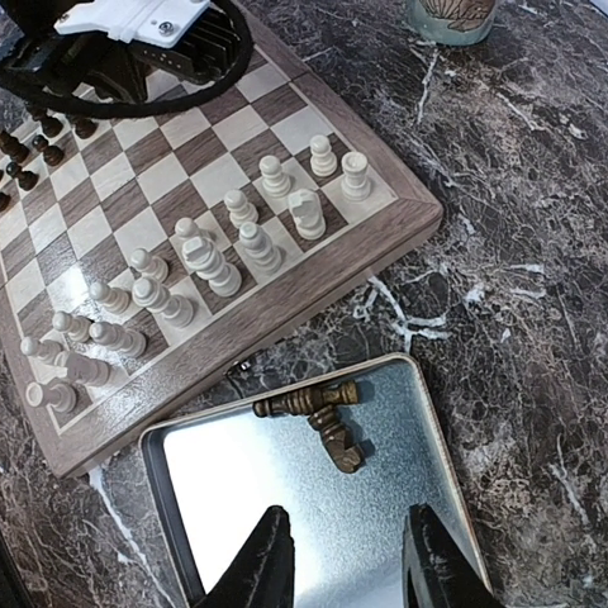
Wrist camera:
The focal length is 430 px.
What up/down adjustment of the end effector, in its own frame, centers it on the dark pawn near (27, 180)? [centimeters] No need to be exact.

6 cm up

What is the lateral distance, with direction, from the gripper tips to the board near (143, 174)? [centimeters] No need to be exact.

14 cm to the left

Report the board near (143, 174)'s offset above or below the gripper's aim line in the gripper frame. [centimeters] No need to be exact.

5 cm up

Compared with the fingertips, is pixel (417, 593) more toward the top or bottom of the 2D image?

bottom

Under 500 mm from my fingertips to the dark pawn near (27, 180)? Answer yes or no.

yes

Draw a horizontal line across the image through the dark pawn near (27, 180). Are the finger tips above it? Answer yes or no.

no

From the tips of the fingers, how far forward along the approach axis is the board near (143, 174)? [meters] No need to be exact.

0.21 m

